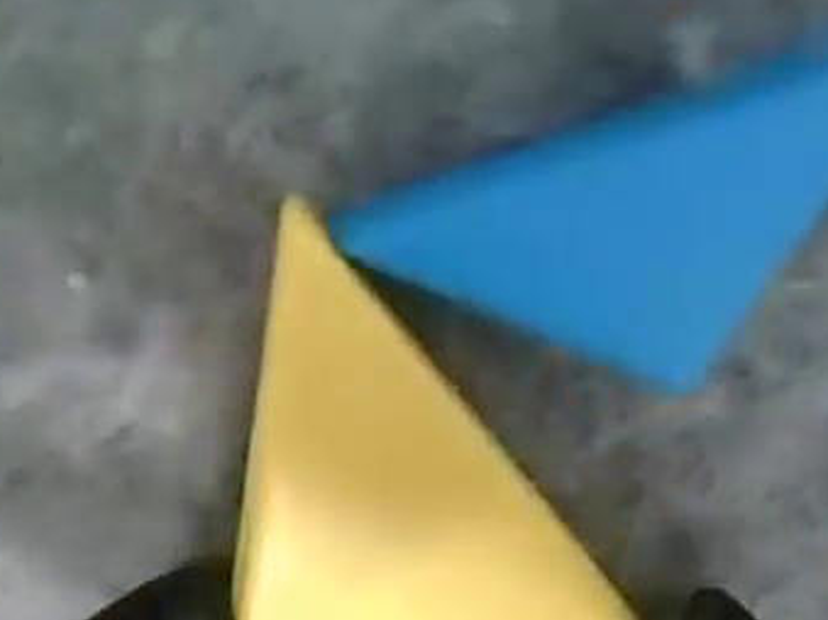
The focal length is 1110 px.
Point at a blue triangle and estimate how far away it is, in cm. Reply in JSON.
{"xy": [650, 206], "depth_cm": 8.8}
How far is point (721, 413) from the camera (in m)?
0.107
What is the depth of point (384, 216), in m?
0.091
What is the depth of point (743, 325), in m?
0.102
